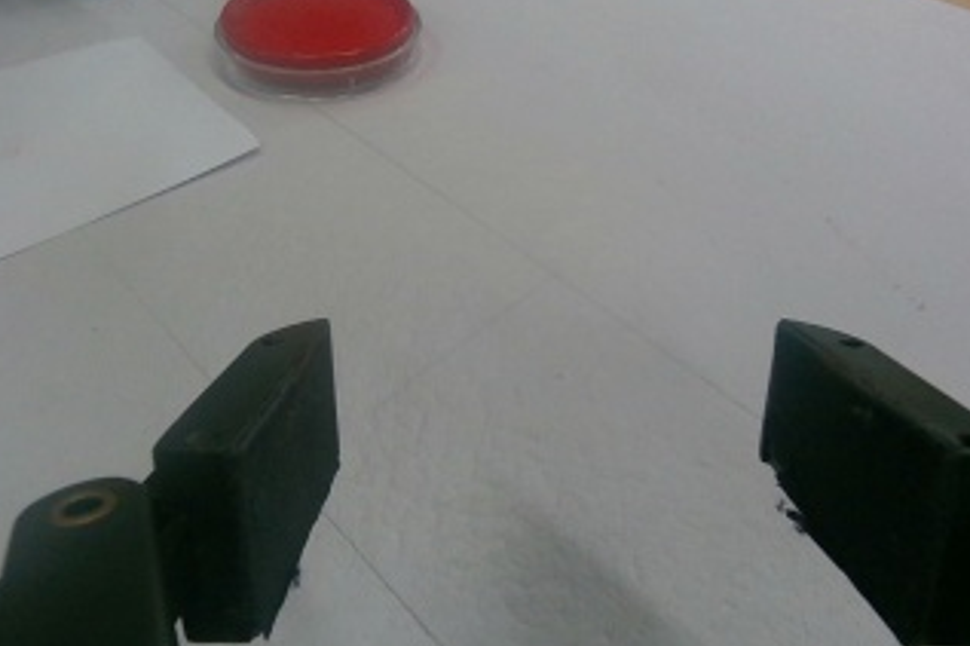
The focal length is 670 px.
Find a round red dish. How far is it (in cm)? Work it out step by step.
Location: (319, 29)
Endpoints: (218, 32), (417, 32)
Span in pixels = 417 - 218 = 199 px
True span: about 7.5 cm
Depth = focal length * true span / span in pixels = 670 * 7.5 / 199 = 25.3 cm
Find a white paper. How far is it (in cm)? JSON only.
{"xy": [7, 154], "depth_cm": 21.9}
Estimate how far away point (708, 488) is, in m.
0.15
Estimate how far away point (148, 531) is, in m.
0.06
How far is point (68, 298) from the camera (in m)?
0.18
